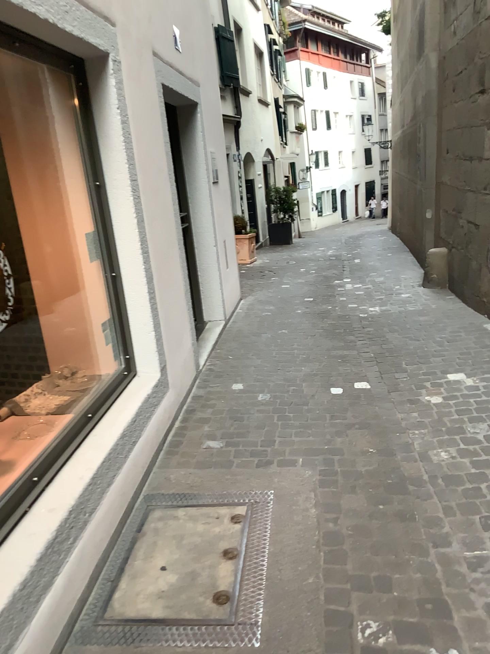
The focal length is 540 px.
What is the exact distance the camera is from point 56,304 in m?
3.02

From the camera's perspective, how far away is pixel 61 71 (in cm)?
275

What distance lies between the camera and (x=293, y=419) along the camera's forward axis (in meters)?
3.32

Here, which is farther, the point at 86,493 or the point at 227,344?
the point at 227,344

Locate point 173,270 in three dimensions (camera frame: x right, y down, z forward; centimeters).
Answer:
(-48, -36, 360)

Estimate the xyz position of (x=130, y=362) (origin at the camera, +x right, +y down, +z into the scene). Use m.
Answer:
(-0.67, 0.22, 3.14)

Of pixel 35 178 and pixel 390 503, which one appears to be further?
pixel 35 178

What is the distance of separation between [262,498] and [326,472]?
38 centimetres

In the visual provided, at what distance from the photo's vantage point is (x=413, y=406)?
11.0 ft

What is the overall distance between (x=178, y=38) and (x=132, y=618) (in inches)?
164

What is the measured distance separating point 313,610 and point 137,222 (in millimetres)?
2070

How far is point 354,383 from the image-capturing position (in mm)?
3793

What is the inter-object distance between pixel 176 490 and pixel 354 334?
2676 mm

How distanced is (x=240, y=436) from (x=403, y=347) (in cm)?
189

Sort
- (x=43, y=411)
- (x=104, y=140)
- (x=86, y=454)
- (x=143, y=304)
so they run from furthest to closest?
(x=143, y=304) > (x=104, y=140) > (x=43, y=411) > (x=86, y=454)

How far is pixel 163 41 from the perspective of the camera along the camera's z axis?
390 centimetres

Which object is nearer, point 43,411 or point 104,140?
point 43,411

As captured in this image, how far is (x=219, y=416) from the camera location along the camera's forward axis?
345 centimetres

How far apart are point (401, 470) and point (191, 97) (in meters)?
3.43

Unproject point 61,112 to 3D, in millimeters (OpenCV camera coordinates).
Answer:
(-951, -1094, 2797)

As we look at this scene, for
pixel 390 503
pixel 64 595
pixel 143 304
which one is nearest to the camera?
pixel 64 595

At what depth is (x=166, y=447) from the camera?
10.2ft

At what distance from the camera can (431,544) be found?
7.07 ft
